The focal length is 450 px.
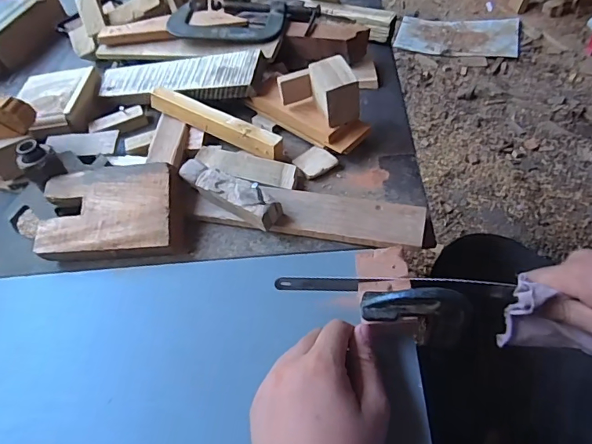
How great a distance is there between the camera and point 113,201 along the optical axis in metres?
0.458

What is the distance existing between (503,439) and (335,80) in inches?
17.84

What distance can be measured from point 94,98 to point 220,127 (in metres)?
0.195

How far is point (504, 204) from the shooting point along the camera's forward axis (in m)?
1.322

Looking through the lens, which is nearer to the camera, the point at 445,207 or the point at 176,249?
the point at 176,249

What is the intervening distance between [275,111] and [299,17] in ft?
0.549

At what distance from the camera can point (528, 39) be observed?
193.8 cm

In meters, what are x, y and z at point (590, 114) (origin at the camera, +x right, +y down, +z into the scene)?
(1.026, -0.377, 1.513)

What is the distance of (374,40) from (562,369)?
1.593ft

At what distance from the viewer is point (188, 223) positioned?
0.471 metres

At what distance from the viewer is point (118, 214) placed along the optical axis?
1.484 ft

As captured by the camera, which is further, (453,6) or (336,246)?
(453,6)

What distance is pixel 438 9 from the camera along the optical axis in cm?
223.7

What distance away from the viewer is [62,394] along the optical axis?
1.237 ft

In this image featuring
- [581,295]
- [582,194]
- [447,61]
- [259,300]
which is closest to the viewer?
[581,295]

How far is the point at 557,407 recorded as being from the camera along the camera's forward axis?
459 mm

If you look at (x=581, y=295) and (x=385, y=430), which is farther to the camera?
(x=581, y=295)

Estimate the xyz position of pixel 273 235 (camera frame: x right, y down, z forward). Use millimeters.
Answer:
(-22, 13, 451)

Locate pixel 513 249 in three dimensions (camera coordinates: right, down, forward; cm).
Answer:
(30.3, 3.8, 61.3)

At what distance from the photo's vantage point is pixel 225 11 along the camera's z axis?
611mm

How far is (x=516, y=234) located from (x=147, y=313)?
114.7 cm

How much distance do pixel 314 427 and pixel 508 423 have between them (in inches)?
14.18

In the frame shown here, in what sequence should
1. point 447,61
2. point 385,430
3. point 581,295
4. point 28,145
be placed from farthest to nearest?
1. point 447,61
2. point 28,145
3. point 581,295
4. point 385,430
